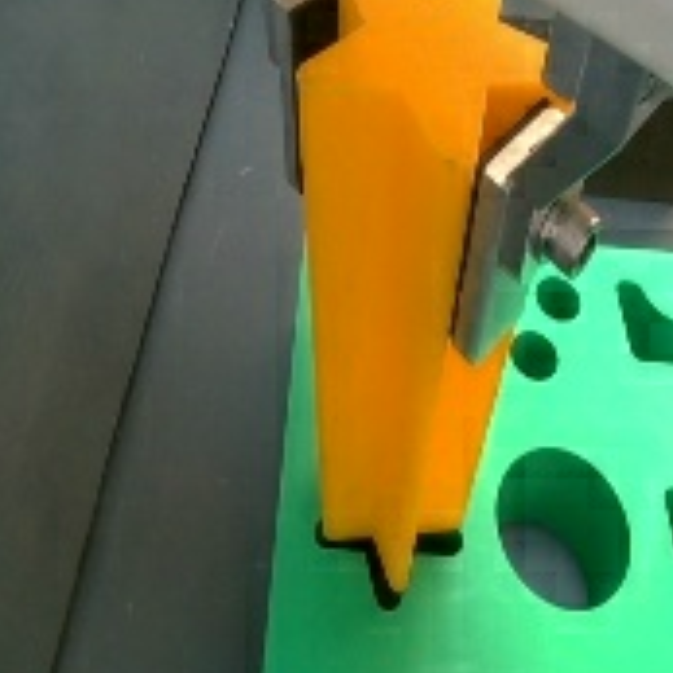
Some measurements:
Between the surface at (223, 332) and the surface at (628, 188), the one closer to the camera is the surface at (223, 332).
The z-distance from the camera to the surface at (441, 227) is one hundred twenty-nine millimetres.
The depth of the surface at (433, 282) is one hundred thirty-nine millimetres.
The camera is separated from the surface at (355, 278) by one hundred fifty-six millimetres.
